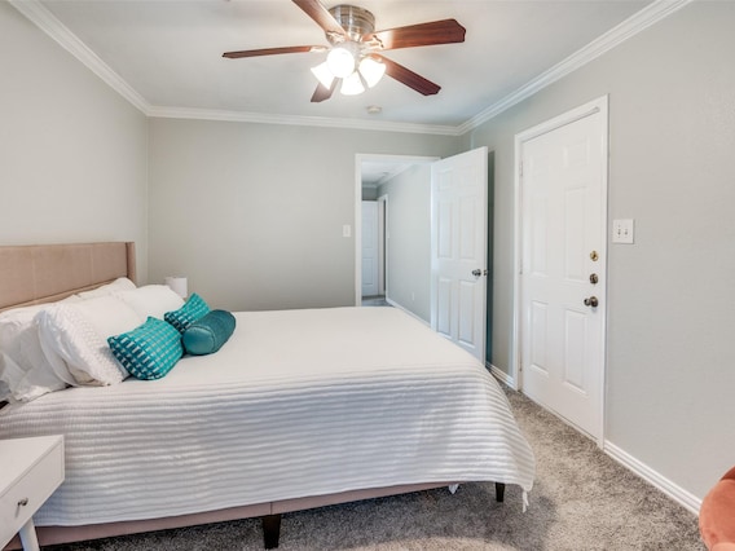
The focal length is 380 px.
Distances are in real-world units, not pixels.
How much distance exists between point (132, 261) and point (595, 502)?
3.27m

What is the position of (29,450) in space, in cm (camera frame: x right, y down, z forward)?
(-107, 56, 126)

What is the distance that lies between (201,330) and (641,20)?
106 inches

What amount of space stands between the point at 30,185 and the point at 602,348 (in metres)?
3.14

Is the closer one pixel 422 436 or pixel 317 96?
pixel 422 436

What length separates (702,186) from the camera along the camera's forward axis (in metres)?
1.65

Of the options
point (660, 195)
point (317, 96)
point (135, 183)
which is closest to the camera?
point (660, 195)

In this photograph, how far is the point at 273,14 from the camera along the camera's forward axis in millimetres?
1963

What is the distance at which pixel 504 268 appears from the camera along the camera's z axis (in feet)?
10.7

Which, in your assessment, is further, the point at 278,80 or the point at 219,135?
the point at 219,135

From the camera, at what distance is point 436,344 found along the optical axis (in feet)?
6.49

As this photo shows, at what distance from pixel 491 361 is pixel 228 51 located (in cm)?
318

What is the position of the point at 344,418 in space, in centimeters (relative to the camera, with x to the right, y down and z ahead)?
(-9, 59, 157)

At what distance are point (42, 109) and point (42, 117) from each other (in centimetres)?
4

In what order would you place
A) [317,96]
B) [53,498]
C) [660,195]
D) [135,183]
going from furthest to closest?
[135,183]
[317,96]
[660,195]
[53,498]

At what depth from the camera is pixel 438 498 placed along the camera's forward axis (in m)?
1.82

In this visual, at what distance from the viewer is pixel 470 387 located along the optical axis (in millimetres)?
1643

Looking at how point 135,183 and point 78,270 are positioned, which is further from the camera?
point 135,183

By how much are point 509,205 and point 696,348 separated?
5.80ft

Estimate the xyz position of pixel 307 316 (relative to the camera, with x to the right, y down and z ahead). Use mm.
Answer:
(-432, 297, 2800)

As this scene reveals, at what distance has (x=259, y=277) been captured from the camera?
12.1ft

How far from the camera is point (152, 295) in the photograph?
2215 millimetres

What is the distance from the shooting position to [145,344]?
159cm
